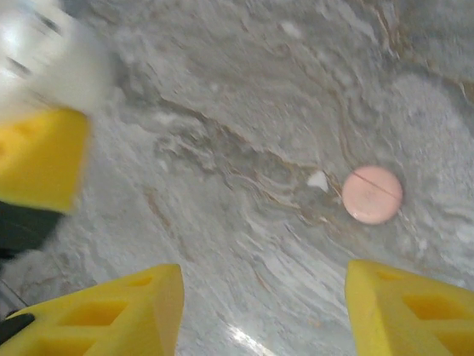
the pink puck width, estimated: 4.8cm
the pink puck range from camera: 27.8cm
